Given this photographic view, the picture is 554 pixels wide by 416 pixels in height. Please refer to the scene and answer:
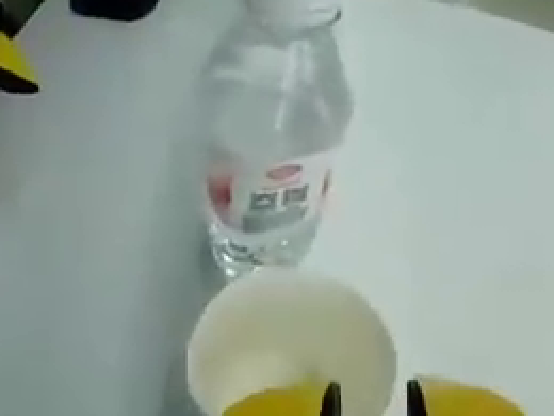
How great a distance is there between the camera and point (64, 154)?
295mm

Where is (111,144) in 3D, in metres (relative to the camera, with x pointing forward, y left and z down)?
(0.305, 0.119, -0.043)

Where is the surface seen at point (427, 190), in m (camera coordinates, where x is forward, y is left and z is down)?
(0.308, -0.106, -0.012)

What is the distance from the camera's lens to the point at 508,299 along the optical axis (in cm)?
26.1

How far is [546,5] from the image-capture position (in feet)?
7.471

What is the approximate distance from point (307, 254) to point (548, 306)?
16.5 centimetres

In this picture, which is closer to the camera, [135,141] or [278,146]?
[278,146]

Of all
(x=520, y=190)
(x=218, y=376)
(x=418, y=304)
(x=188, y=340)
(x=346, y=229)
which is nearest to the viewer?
(x=218, y=376)

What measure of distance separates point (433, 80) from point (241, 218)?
0.283 metres

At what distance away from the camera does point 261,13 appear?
0.447 ft

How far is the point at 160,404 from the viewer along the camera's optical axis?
0.691 feet

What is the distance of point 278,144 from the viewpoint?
0.163 m

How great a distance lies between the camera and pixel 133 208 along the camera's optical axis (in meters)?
0.277

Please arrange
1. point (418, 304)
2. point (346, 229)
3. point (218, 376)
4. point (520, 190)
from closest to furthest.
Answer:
point (218, 376) → point (418, 304) → point (346, 229) → point (520, 190)

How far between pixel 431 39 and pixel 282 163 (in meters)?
0.346

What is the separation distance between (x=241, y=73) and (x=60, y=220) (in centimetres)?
17.7

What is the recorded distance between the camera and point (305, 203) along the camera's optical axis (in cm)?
19.0

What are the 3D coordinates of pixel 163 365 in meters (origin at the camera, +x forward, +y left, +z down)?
(0.223, 0.062, 0.082)

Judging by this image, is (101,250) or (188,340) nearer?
(188,340)

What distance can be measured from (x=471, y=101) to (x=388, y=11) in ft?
0.505

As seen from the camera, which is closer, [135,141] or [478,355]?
[478,355]

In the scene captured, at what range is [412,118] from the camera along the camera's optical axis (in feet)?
1.156

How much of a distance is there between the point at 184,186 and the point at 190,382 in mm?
172
